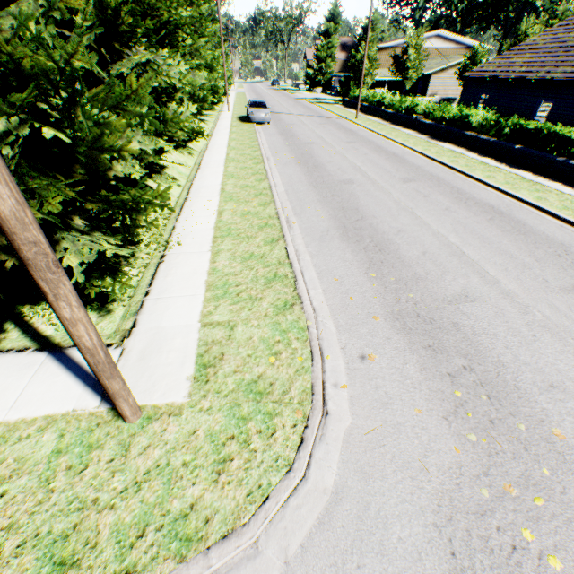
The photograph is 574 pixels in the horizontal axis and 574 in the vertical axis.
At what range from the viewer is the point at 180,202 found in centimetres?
988

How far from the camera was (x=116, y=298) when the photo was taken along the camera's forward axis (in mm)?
5816

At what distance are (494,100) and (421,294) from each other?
20.6 m

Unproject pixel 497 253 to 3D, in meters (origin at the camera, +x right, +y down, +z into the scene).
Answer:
(5.46, -0.87, 7.46)

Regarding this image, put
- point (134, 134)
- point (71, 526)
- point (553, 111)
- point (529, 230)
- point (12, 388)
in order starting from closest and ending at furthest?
point (71, 526), point (12, 388), point (134, 134), point (529, 230), point (553, 111)

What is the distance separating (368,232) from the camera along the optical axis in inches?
329

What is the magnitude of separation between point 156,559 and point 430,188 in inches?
511

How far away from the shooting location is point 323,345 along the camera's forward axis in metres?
4.91

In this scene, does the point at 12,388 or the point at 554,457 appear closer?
the point at 554,457

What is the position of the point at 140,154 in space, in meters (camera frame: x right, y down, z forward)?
(-4.18, -3.77, 8.17)

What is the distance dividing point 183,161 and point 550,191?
15.3m

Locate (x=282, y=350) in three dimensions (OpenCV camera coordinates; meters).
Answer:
(-0.08, 1.04, 4.70)

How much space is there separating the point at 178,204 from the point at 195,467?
27.6 ft

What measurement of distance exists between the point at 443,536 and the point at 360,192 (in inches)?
408

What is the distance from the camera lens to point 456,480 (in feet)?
10.8

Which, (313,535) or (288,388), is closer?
(313,535)

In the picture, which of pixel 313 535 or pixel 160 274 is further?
pixel 160 274

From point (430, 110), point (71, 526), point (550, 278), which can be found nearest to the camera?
point (71, 526)

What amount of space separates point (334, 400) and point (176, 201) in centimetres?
893

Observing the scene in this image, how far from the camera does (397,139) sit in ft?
63.0

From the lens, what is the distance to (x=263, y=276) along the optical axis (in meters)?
6.37

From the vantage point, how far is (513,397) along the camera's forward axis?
4.14m

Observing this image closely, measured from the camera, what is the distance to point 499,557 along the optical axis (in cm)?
278
